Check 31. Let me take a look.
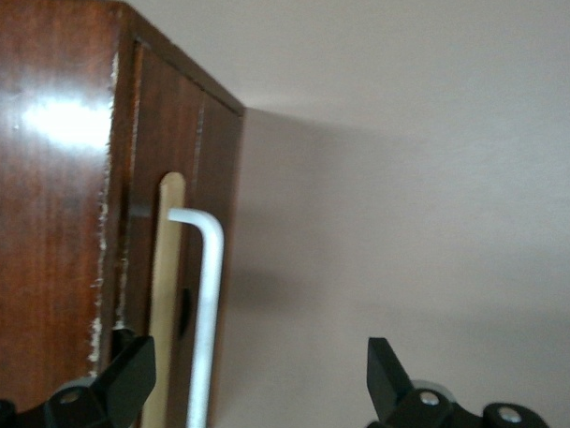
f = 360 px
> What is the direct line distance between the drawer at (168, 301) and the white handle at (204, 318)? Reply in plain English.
Just about 2.5 centimeters.
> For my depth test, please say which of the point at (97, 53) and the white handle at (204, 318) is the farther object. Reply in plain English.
the white handle at (204, 318)
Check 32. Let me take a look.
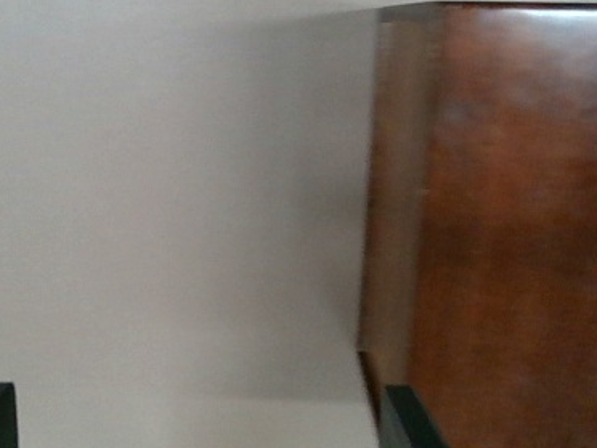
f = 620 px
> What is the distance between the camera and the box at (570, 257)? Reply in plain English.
The camera is 41.1 centimeters from the box at (570, 257).
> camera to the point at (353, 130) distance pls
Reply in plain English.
59.2 centimeters.
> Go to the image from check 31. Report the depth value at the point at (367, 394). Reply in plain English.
Roughly 35.5 centimeters from the viewpoint.
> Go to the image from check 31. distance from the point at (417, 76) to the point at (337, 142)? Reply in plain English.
Estimated: 9.3 centimeters.
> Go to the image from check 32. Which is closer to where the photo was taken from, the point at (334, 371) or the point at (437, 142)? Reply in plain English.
The point at (437, 142) is in front.
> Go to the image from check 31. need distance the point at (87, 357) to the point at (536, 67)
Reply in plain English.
It's about 39.4 centimeters.
